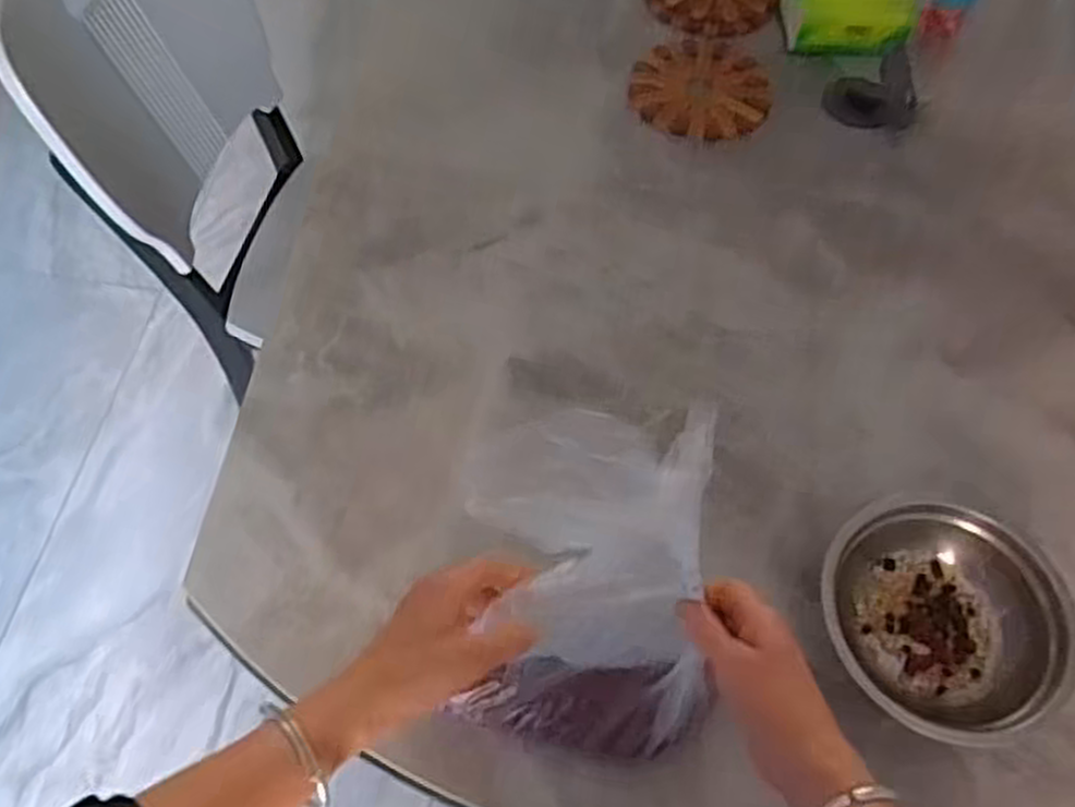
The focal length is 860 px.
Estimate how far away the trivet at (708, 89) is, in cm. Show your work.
Edges: (627, 89), (771, 89)
Physical size ~ 16.3 cm
Size in pixels = 771 - 627 = 144 px
Distance = focal length * physical size / size in pixels = 860 * 16.3 / 144 = 97.3 cm
